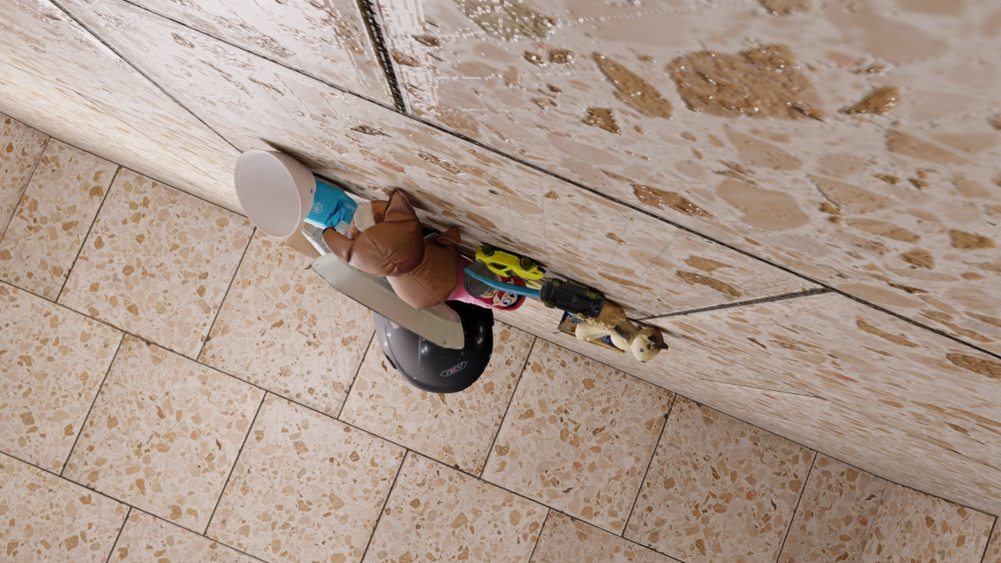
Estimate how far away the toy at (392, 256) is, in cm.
92.6
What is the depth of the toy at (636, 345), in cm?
118.1
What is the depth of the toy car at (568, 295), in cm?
100.7
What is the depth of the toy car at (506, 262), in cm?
98.8
